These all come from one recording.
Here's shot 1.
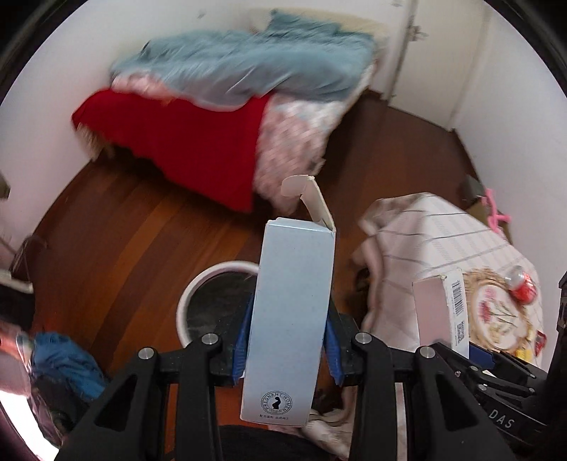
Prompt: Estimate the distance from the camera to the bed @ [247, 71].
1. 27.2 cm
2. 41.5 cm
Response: 2

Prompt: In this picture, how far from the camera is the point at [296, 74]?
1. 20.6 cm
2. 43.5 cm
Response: 2

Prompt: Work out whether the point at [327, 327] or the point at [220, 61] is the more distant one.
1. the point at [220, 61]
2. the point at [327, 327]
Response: 1

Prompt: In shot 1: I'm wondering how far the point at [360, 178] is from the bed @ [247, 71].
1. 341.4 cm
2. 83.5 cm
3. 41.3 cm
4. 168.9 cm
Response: 2

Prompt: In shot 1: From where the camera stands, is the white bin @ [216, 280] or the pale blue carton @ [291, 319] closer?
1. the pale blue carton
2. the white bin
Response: 1

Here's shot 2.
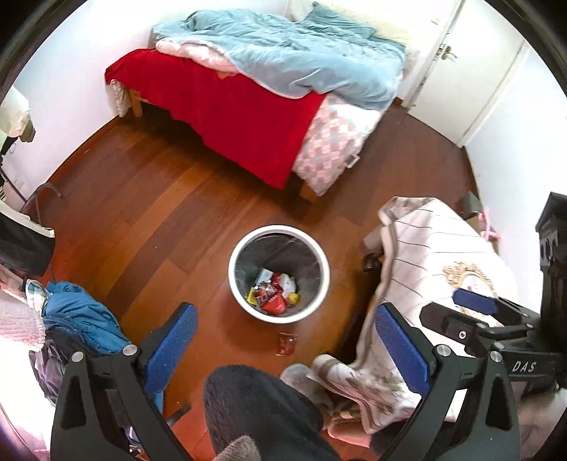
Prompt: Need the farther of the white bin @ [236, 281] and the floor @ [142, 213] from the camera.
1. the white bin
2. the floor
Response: 2

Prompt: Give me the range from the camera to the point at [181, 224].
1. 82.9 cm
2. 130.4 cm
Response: 1

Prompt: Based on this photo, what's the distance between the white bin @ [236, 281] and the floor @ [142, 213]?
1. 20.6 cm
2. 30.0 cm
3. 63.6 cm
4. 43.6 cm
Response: 3

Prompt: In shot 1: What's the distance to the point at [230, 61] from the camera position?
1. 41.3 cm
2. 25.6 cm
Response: 1

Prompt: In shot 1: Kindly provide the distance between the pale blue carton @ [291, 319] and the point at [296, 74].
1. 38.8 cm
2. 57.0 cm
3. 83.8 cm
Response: 2

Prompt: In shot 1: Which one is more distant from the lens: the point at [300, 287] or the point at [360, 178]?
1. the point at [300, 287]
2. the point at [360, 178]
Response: 2

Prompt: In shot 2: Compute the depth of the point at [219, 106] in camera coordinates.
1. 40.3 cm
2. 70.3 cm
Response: 2

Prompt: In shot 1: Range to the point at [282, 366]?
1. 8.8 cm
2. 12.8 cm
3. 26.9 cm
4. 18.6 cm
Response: 1

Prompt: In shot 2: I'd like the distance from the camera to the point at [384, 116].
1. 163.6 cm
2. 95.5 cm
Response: 1

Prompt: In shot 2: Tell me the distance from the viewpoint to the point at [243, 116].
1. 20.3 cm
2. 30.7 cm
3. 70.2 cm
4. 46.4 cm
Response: 3

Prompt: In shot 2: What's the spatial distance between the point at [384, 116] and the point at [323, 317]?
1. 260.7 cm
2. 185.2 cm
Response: 2

